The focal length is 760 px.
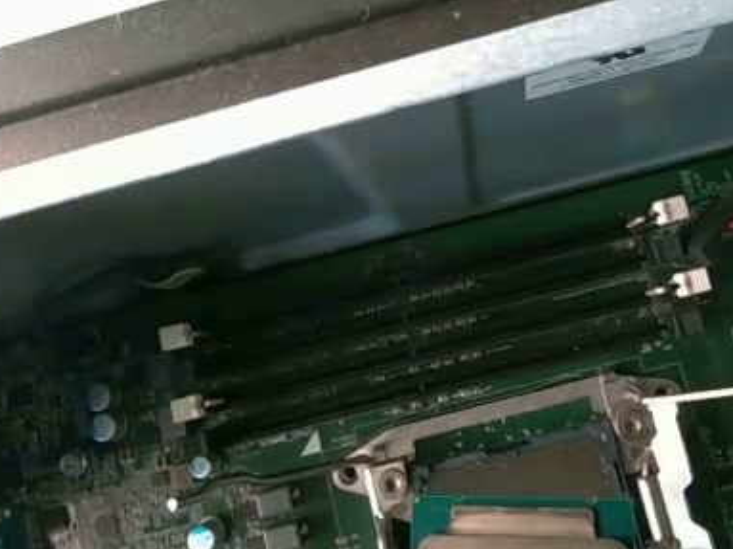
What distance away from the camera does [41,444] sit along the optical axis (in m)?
0.24

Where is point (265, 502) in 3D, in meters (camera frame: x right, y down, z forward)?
(-0.028, 0.064, 0.221)

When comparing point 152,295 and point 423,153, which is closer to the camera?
point 423,153

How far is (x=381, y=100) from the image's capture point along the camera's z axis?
0.08 meters

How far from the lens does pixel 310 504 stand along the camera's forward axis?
8.90 inches

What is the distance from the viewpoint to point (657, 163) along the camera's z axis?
214mm

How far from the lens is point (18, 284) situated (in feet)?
0.60

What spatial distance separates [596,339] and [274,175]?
0.376 feet

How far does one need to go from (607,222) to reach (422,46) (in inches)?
6.02

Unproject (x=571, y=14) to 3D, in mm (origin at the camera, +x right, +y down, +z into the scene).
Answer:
(21, -27, 76)

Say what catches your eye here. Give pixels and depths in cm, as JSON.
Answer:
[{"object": "case wall", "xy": [450, 20], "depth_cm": 7.8}]

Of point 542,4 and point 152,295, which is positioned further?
point 152,295

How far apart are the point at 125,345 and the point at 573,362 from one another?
0.444ft

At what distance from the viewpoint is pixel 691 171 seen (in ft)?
0.71

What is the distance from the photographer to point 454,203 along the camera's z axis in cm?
20.0

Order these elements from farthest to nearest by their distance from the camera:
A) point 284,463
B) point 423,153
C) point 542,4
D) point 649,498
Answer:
point 284,463 → point 649,498 → point 423,153 → point 542,4

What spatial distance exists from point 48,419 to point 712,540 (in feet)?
0.64

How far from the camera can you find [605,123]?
0.512 ft
